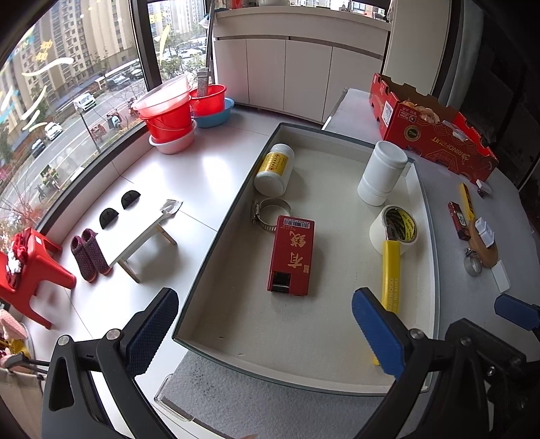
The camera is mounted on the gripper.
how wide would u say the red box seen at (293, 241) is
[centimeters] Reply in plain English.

It's about 3.3 cm across.

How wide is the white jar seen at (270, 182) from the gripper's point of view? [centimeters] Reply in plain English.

3.2 cm wide.

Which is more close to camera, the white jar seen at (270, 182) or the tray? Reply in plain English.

The tray is nearer the lens.

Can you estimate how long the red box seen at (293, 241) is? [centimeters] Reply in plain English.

Approximately 6.6 cm.

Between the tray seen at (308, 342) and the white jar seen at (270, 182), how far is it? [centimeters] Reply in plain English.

About 15.4 cm, straight-line.

